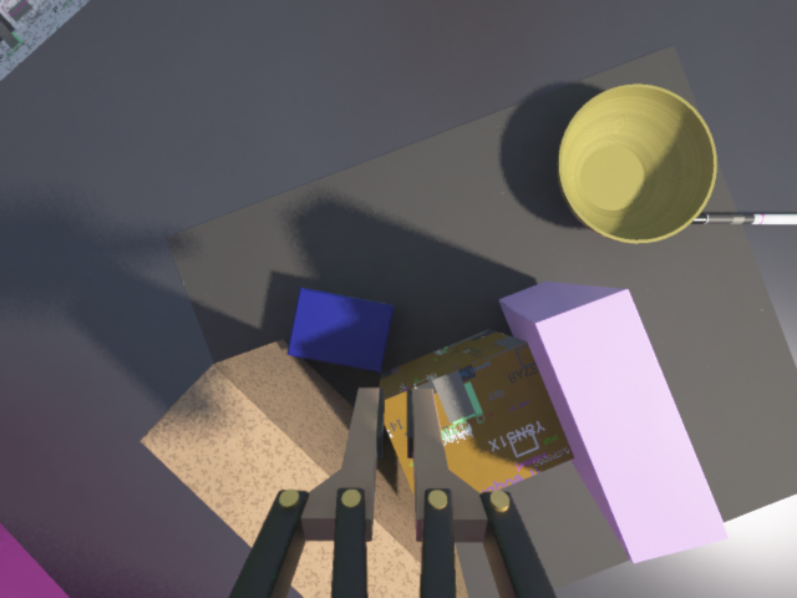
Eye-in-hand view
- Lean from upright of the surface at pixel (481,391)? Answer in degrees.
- 90 degrees.
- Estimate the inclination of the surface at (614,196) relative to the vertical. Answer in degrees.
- 90 degrees.
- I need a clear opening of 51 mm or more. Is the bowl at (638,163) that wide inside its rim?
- Yes.
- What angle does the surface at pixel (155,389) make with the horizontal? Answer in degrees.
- 0 degrees.
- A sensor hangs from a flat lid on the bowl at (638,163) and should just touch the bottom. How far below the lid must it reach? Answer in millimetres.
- 30 mm.
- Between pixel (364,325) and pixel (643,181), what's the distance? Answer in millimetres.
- 229 mm.
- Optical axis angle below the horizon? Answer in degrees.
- 89 degrees.
